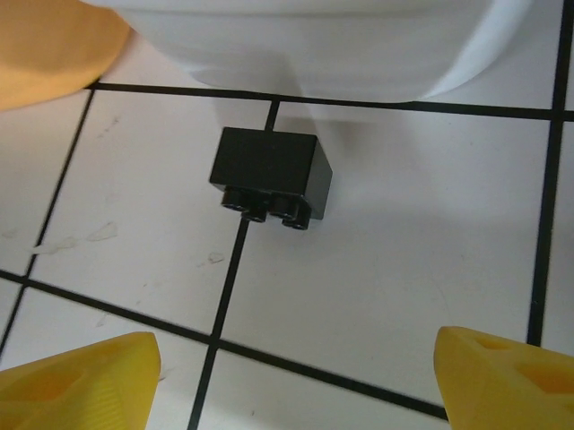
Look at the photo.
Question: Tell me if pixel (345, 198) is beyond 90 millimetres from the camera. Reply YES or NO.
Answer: YES.

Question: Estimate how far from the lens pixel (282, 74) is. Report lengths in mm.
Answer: About 126 millimetres.

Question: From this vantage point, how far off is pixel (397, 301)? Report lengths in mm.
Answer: About 116 millimetres.

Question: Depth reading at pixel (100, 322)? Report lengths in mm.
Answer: About 145 millimetres.

